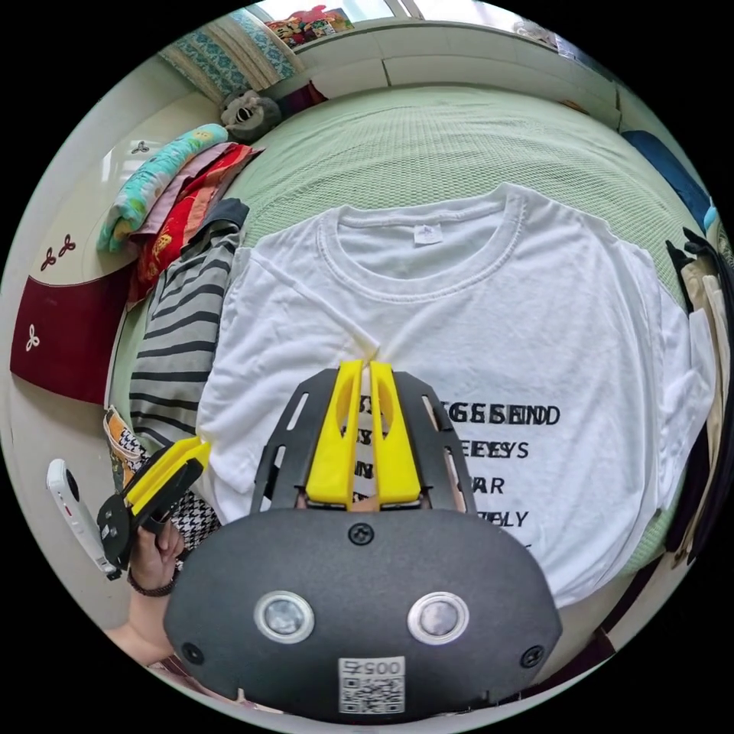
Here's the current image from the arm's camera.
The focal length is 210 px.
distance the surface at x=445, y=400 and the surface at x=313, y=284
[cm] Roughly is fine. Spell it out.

Seventeen centimetres.

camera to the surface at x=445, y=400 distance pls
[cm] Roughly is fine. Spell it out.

Fifteen centimetres.

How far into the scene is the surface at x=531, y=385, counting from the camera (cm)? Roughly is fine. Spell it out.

Fourteen centimetres.

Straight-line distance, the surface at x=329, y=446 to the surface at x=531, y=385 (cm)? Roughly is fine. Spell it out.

Fifteen centimetres.

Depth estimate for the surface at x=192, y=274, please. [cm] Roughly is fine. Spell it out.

Twenty-four centimetres.

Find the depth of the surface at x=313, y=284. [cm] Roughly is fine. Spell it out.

Twenty-one centimetres.

